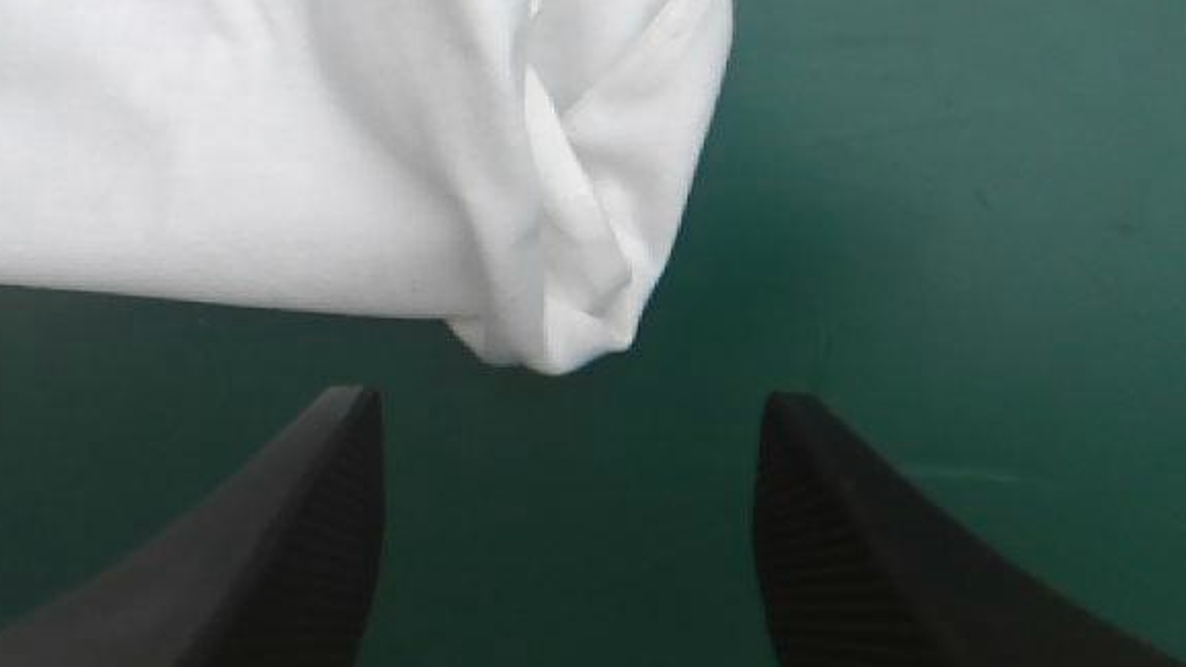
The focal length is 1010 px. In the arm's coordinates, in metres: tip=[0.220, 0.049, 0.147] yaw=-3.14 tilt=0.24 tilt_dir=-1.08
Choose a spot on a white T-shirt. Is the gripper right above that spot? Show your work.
White T-shirt: pixel (294, 29)
Spot straight below the gripper: (602, 331)
Error right in the image ≈ -0.058 m
Error up in the image ≈ 0.051 m
Image right, in the arm's axes = (cos(yaw), sin(yaw)) = (cos(-3.14), sin(-3.14)) = (-1.000, -0.002)
Image up, in the arm's axes = (-sin(yaw), cos(yaw)) = (0.002, -1.000)
Move = error right × image right + error up × image up = -0.058 × (-1.000, -0.002) + 0.051 × (0.002, -1.000) = (0.058, -0.051) m
Goal = tip + move = (0.220, 0.049) + (0.058, -0.051) = (0.278, -0.002) m
Length of the move = √(0.058² + (-0.051)²) = 0.077 m
Lined up (within 0.02 m)? 0.077 ≥ 0.02, so no
